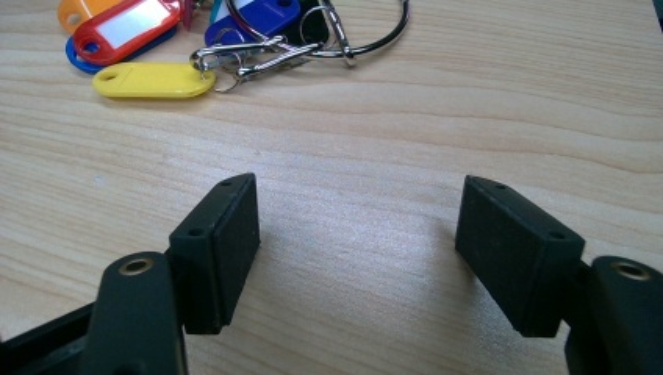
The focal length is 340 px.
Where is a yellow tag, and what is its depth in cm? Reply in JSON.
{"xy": [130, 80], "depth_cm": 13.3}
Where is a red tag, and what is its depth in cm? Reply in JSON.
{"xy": [130, 24], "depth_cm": 14.3}
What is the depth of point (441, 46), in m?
0.152
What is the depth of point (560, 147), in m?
0.126
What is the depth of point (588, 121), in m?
0.132
